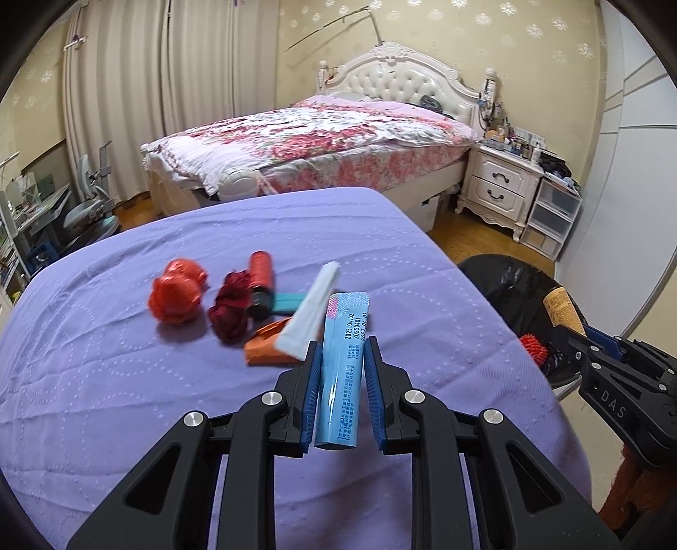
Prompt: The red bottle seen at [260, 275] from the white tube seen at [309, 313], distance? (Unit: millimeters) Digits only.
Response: 68

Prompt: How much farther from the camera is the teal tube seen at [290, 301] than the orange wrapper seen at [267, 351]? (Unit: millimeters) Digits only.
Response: 44

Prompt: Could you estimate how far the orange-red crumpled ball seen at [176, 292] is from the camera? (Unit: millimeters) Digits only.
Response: 178

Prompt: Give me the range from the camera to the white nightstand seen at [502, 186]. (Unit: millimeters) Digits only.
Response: 1433

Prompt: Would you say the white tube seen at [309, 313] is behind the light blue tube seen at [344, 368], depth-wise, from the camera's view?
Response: Yes

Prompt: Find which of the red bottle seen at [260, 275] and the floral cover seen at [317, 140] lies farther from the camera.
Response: floral cover

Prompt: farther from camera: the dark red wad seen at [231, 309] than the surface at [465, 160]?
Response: No

